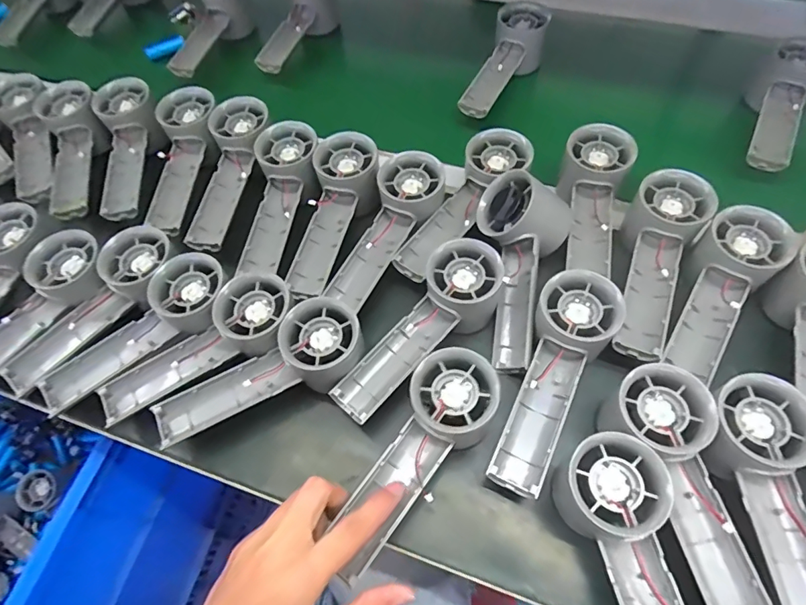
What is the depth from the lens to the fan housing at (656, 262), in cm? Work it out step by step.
Opposite edges: (686, 171), (617, 352)
Real size across the view: about 15.5 cm
Apparent size = sqrt((686 - 617)^2 + (352 - 171)^2) = 194 px
Focal length: about 470 px
Depth = focal length * real size / apparent size = 470 * 15.5 / 194 = 37.6 cm
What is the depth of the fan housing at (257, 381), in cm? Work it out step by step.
Opposite edges: (163, 448), (354, 313)
Real size across the view: about 16.7 cm
Apparent size = sqrt((354 - 163)^2 + (448 - 313)^2) = 234 px
Depth = focal length * real size / apparent size = 470 * 16.7 / 234 = 33.5 cm
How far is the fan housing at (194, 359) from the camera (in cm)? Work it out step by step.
Opposite edges: (108, 428), (283, 282)
Real size across the view: about 17.2 cm
Apparent size = sqrt((283 - 108)^2 + (428 - 282)^2) = 228 px
Depth = focal length * real size / apparent size = 470 * 17.2 / 228 = 35.5 cm
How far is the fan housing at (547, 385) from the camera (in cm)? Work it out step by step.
Opposite edges: (598, 274), (494, 485)
Real size across the view: about 16.1 cm
Apparent size = sqrt((598 - 494)^2 + (485 - 274)^2) = 235 px
Depth = focal length * real size / apparent size = 470 * 16.1 / 235 = 32.2 cm
